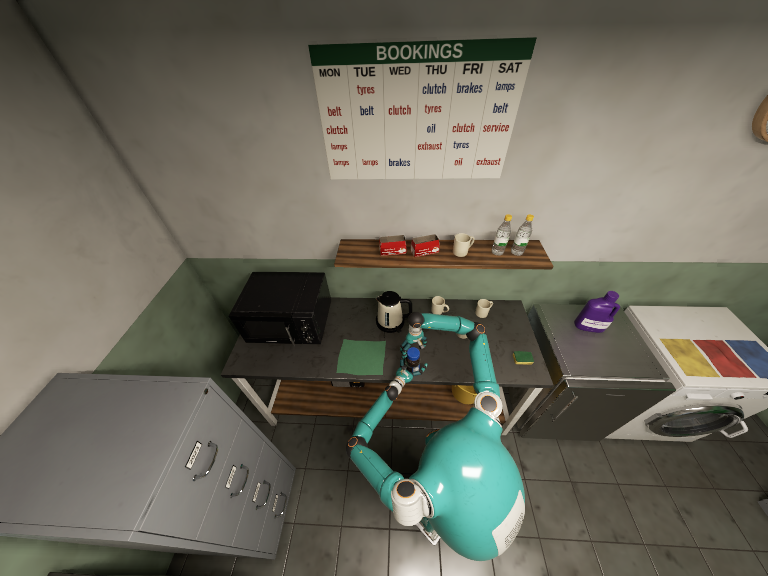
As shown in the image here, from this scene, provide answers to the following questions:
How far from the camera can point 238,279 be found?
1.925 metres

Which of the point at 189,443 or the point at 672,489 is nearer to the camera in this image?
the point at 189,443

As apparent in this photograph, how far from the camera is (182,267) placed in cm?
177.7

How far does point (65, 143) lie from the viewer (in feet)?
3.780

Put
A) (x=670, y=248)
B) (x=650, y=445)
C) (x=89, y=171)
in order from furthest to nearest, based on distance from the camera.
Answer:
1. (x=650, y=445)
2. (x=670, y=248)
3. (x=89, y=171)

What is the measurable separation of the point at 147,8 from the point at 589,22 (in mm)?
1499

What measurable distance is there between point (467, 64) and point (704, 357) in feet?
6.489

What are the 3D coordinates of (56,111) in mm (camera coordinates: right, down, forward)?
(-1263, -681, 1121)

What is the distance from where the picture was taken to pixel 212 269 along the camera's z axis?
1.871 metres

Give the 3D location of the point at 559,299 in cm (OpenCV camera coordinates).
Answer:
(115.4, 7.6, 191.1)

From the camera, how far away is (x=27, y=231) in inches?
40.90

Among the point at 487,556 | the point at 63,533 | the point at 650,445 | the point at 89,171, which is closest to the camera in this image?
the point at 63,533

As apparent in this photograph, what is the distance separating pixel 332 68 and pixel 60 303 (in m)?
1.396

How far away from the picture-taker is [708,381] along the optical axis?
1.516m

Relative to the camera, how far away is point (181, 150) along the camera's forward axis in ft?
4.392

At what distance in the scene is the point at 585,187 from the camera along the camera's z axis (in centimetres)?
137.0

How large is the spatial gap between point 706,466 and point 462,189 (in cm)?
254.0

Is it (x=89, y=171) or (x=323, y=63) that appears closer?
(x=323, y=63)

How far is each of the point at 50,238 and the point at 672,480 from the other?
359.5 cm

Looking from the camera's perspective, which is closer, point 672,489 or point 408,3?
point 408,3

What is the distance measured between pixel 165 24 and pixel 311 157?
63.0 centimetres

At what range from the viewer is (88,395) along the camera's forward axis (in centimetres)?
106.5

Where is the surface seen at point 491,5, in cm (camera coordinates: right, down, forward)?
(35.2, -92.5, 95.2)
